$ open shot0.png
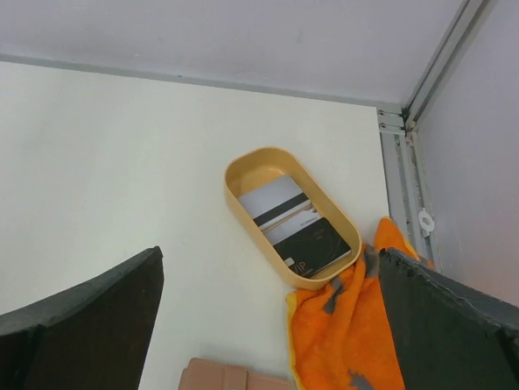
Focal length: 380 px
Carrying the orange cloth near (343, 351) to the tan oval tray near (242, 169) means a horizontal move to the left in the frame.
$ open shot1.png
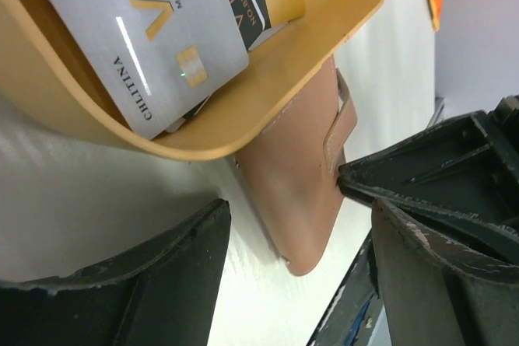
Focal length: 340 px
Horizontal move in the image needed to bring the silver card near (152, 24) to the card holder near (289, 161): right.
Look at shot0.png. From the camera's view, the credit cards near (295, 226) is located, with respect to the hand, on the right.
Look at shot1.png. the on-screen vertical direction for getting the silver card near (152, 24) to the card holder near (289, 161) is down
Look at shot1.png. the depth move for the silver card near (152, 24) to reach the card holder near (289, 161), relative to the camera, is farther
